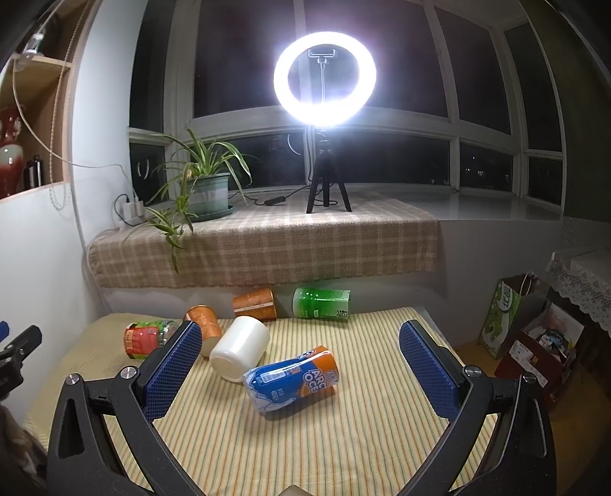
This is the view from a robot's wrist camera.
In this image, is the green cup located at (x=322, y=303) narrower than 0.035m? Nope.
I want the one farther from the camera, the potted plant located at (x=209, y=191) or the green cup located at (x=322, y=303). Farther: the potted plant
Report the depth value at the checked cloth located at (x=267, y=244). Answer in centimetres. 47.4cm.
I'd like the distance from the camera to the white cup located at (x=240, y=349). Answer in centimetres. About 31.7cm.
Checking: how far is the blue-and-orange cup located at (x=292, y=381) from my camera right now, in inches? 10.5in or so.
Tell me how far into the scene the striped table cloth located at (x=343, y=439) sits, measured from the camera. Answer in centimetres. Looks like 22.3cm.
